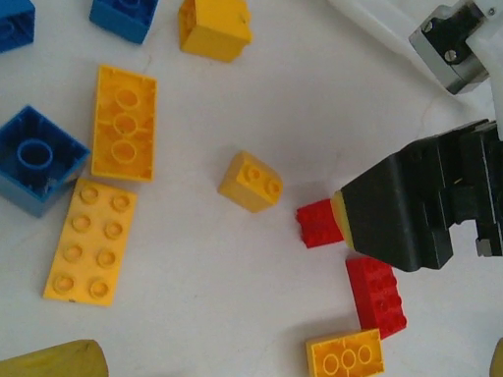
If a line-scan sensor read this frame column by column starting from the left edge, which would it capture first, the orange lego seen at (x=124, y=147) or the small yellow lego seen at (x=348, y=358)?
the orange lego
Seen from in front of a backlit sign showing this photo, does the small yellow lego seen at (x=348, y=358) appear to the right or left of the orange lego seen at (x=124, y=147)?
right
